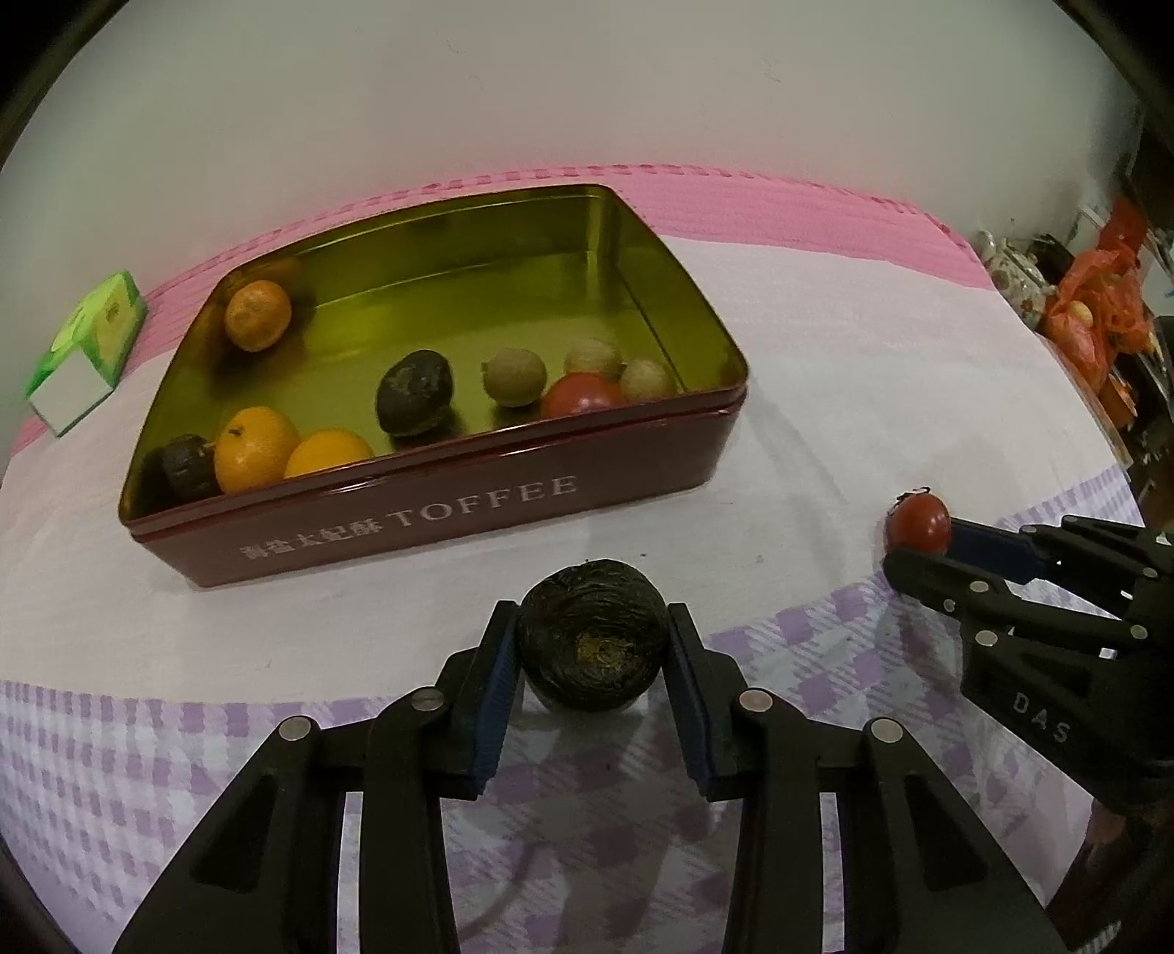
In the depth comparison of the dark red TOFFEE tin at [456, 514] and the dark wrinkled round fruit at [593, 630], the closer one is the dark wrinkled round fruit.
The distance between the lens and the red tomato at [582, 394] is 16 cm.
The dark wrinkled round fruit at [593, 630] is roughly 4 cm across.
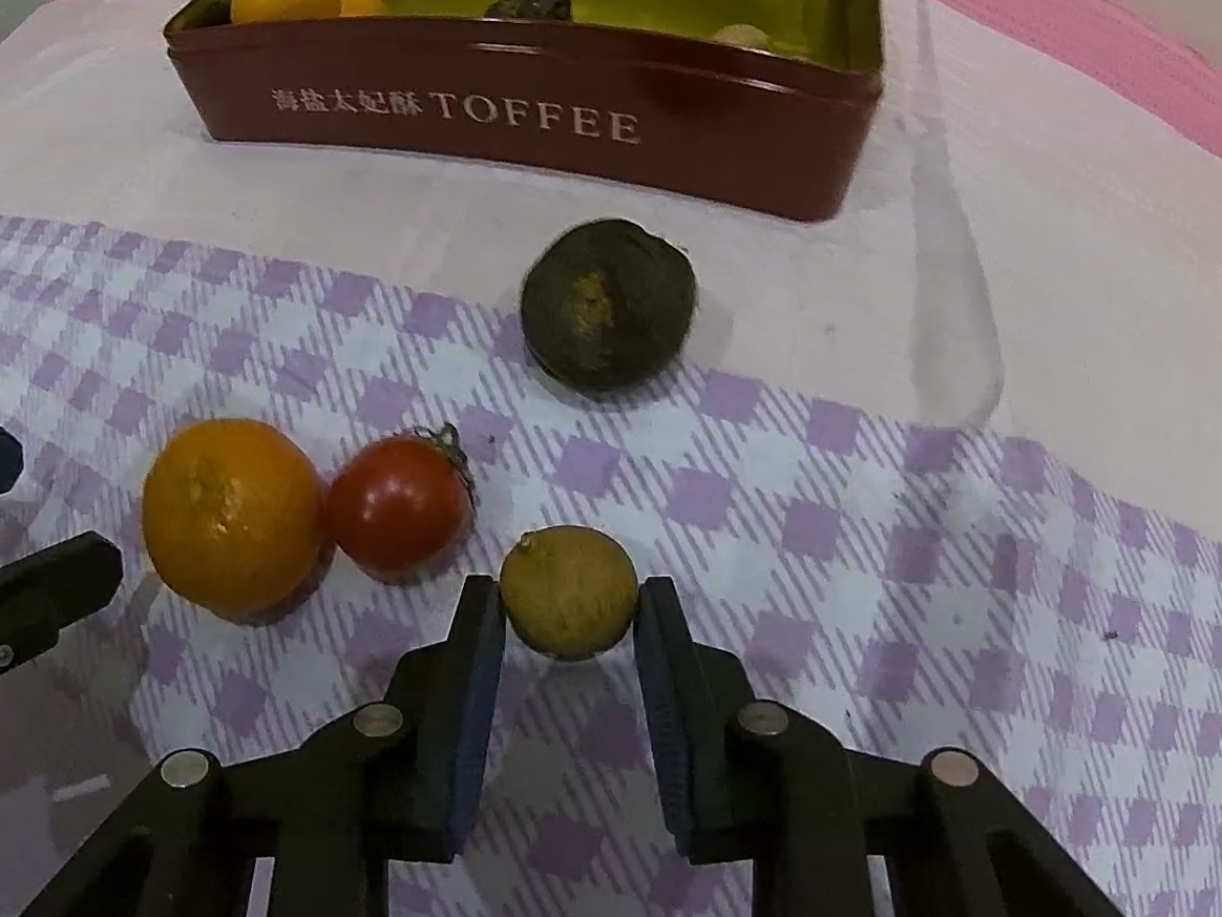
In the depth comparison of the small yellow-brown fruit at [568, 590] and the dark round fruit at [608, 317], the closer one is the small yellow-brown fruit.
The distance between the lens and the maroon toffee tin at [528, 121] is 17 cm.
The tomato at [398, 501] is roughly 3 cm across.
